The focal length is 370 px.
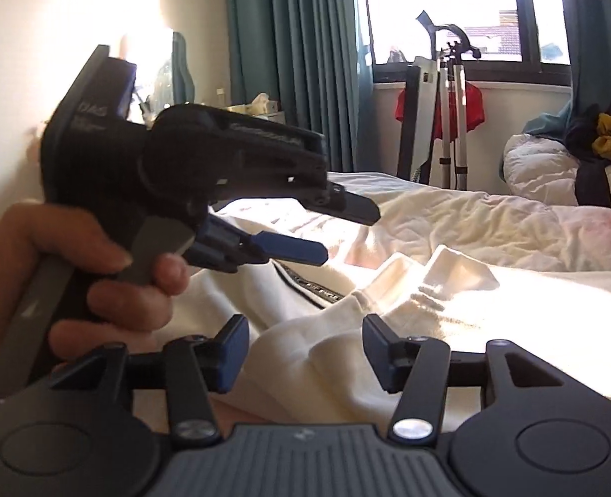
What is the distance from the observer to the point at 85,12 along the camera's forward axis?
3.964 ft

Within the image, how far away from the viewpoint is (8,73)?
101.5 centimetres

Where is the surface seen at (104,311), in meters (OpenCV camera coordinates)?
(-0.085, 0.027, 0.140)

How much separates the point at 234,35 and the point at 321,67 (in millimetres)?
645

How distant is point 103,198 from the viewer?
0.508 feet

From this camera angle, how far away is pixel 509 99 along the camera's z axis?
1.36m

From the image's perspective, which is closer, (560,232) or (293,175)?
(293,175)

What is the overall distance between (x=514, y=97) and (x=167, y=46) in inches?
65.72

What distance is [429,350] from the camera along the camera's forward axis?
90 mm

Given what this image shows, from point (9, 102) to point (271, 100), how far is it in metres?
1.37

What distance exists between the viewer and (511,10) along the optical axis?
4.222 feet

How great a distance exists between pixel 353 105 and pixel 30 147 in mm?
1488

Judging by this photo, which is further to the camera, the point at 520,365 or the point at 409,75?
the point at 409,75

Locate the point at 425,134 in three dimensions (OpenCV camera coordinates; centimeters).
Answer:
(38.7, -36.3, 111.6)

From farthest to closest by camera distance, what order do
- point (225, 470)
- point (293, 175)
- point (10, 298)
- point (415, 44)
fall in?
point (415, 44) > point (293, 175) > point (10, 298) > point (225, 470)

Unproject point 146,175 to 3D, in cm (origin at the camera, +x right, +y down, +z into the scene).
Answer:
(-7.3, -3.3, 15.8)

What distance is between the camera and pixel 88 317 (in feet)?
0.46

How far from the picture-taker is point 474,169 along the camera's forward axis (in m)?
1.53

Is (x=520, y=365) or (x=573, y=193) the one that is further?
(x=573, y=193)

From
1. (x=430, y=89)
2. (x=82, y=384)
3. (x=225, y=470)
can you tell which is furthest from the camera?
(x=430, y=89)

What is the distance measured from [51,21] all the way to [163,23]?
62.4cm

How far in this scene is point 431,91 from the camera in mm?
1089

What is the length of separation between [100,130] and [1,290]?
0.09 meters
